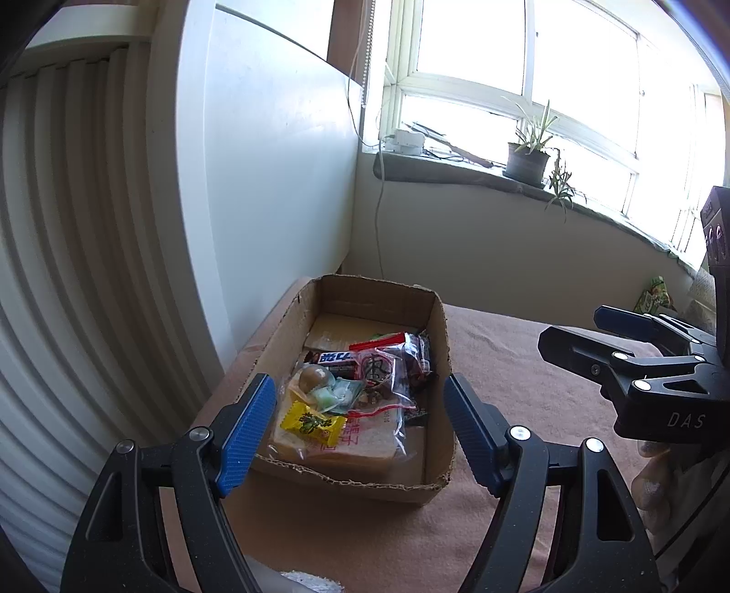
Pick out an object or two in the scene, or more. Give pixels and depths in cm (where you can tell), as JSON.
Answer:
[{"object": "red-sealed clear zip bag", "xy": [381, 370]}, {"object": "chocolate bar", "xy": [335, 358], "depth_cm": 30.4}, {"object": "open cardboard box", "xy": [439, 319], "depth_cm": 32.8}, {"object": "yellow candy packet", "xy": [313, 421], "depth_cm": 20.6}, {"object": "bagged bread slice", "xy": [369, 440], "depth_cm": 20.3}, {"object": "green packet", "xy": [655, 297]}]

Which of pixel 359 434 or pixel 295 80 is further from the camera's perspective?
pixel 295 80

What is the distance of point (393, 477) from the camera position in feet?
0.690

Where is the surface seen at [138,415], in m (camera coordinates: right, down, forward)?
(-0.316, 0.160, 0.286)

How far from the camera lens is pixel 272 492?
19.0cm

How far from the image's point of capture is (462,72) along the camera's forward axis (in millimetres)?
1031

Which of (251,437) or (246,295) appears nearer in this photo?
(251,437)

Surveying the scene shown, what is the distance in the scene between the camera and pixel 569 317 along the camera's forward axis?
0.822m

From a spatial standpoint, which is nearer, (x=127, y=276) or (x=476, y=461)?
(x=476, y=461)

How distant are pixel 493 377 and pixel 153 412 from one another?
1.599 feet

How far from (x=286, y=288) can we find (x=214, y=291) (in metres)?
0.208

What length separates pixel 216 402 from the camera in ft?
0.845

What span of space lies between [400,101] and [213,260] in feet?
4.659

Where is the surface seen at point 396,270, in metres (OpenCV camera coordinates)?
(0.115, -0.104, 0.877)

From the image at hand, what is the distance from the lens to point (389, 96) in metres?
1.156

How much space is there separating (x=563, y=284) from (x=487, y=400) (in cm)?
74.1

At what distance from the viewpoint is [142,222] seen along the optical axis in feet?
0.636

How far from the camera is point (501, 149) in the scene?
120.7 centimetres
